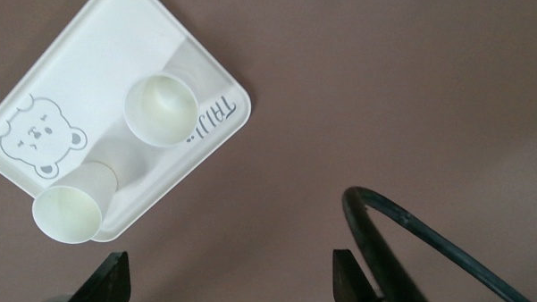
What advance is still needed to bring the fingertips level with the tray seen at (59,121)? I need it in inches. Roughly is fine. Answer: 11 inches
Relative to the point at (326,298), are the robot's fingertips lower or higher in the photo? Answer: Higher
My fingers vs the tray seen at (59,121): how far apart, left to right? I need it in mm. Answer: 231 millimeters left
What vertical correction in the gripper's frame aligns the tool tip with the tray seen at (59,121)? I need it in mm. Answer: 38 millimeters up
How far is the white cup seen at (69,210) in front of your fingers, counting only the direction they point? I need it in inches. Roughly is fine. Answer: 10 inches
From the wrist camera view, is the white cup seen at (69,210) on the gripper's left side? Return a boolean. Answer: True
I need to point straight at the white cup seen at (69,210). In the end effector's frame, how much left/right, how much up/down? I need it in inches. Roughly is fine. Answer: 8 inches left, then 3 inches down
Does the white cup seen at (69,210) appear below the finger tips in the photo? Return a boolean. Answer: False
